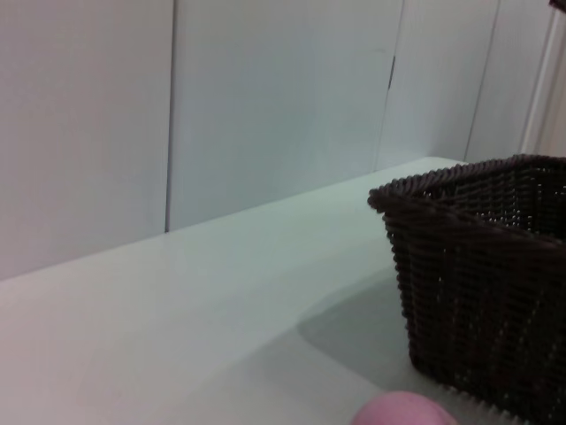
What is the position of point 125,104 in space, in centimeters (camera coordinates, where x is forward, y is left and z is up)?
(34.5, 9.7, 7.0)

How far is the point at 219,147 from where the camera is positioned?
0.418 metres

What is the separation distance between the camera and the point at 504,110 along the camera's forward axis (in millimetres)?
841

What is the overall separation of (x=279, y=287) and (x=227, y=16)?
197 millimetres

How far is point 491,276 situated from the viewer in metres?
0.223

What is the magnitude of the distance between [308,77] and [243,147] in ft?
0.303

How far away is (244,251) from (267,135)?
0.377 ft

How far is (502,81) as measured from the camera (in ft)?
2.645

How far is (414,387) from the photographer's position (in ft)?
0.859

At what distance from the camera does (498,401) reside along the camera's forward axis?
24.6cm

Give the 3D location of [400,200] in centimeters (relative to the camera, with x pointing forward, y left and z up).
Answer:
(24.3, -5.5, 0.6)

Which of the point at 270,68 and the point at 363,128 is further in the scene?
the point at 363,128

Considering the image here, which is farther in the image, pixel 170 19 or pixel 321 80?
pixel 321 80

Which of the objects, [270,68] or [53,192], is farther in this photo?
[270,68]

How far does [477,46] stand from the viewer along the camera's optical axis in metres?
0.714

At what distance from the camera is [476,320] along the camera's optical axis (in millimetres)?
236

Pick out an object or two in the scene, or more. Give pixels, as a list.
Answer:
- peach (402, 412)

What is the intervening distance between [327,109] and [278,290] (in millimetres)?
231
